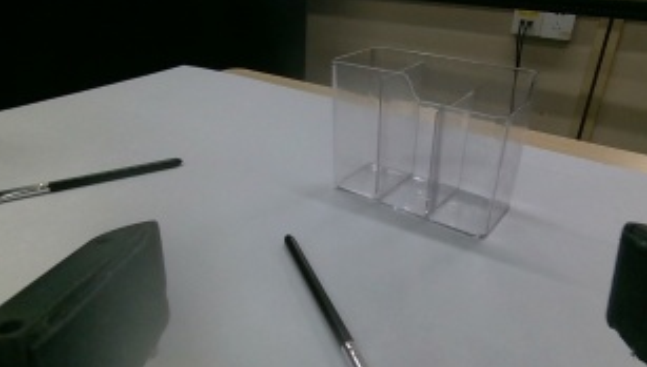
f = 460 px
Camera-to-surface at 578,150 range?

I'd estimate 47.2 centimetres.

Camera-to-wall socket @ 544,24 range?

I'd estimate 131.1 centimetres.

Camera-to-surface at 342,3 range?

I'd estimate 167.1 centimetres.

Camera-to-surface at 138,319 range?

I'd estimate 7.6 centimetres.

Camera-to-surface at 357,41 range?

I'd estimate 169.8 centimetres.

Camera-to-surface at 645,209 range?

I'd estimate 32.7 centimetres.

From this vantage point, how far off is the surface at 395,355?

That's 21.5 centimetres.

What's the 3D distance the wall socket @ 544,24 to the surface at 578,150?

About 101.0 centimetres, straight-line.

